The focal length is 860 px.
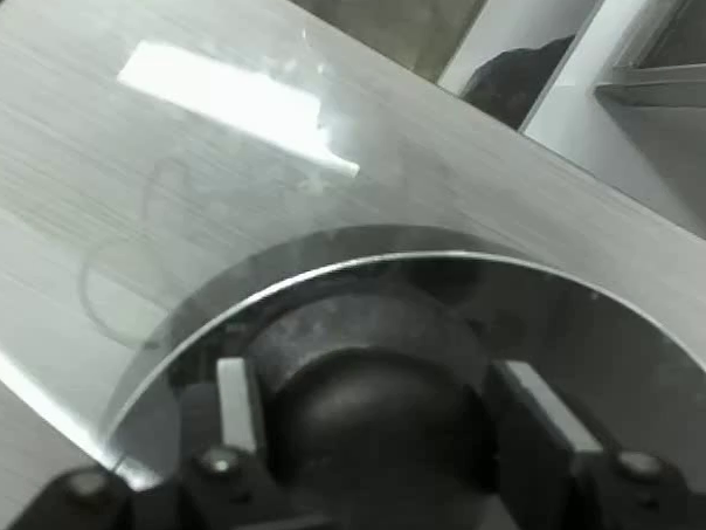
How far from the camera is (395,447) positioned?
15.6cm

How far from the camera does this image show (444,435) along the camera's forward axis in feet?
0.52

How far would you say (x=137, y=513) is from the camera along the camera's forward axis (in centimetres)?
11.3

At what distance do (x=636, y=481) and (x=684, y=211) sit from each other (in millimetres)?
291

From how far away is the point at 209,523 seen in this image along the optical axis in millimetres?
108

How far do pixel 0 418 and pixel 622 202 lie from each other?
0.946 feet

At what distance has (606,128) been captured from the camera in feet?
1.25

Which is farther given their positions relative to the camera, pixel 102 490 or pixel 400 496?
pixel 400 496

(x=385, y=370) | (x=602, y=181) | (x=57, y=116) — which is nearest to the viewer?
(x=385, y=370)

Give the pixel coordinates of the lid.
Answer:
(212, 191)

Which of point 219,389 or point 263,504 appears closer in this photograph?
point 263,504

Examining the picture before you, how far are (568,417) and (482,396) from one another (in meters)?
0.02

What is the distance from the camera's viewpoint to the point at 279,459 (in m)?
0.16

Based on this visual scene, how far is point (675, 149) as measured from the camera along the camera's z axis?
0.39 meters

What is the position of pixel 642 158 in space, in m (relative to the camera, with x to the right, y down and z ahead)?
(0.119, -0.044, 0.388)

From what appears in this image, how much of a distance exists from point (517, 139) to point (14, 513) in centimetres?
27.9

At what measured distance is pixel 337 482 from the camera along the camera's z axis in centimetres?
15.5

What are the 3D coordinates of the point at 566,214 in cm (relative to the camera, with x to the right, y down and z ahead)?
(8.9, -2.1, 38.8)
